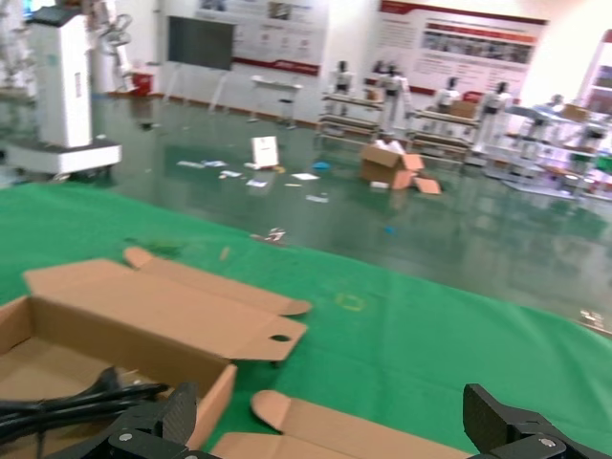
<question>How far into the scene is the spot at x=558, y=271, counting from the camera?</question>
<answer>The spot at x=558, y=271 appears at a camera distance of 303.7 centimetres.</answer>
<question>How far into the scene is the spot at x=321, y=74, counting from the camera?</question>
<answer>The spot at x=321, y=74 appears at a camera distance of 569.9 centimetres.</answer>
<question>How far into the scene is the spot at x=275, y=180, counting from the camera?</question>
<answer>The spot at x=275, y=180 appears at a camera distance of 394.5 centimetres.</answer>
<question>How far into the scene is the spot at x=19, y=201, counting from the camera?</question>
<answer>The spot at x=19, y=201 appears at a camera distance of 73.5 centimetres.</answer>
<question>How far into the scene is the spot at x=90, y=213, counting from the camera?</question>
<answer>The spot at x=90, y=213 appears at a camera distance of 73.8 centimetres.</answer>
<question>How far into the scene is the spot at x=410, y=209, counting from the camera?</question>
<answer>The spot at x=410, y=209 appears at a camera distance of 375.9 centimetres.</answer>
